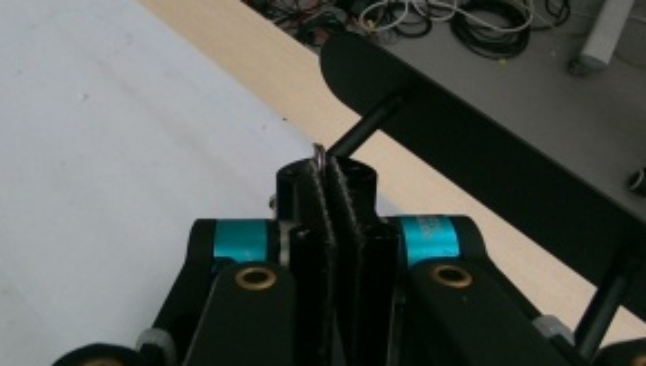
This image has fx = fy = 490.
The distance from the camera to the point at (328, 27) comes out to 4.4 feet.
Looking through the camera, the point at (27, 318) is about 0.8 feet away.
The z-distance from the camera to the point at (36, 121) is 1.1 feet.
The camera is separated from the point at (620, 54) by 4.8 feet.
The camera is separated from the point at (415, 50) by 4.5 feet.
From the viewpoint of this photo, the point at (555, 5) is 5.1 feet away.
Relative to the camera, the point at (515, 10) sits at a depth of 4.7 feet.
